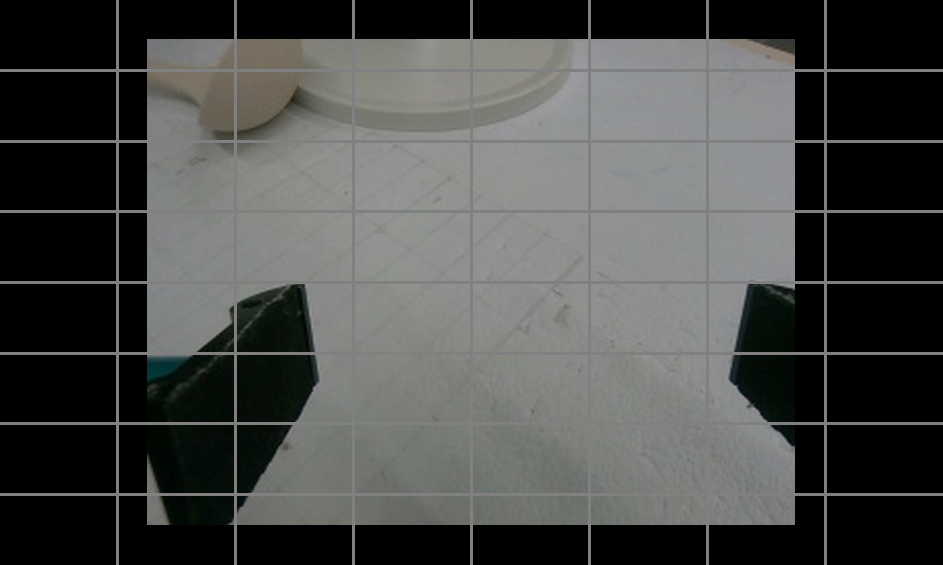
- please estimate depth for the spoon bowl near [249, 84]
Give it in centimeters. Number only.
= 21.5
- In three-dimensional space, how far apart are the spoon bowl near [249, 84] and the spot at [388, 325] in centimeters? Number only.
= 14.5
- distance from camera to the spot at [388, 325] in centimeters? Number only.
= 16.8
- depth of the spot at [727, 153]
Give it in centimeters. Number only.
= 24.3
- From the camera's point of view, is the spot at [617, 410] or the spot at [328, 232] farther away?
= spot at [328, 232]
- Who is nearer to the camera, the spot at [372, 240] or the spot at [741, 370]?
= spot at [741, 370]
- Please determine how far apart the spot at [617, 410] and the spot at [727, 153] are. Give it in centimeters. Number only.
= 17.6
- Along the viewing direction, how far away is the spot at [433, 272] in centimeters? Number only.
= 18.4
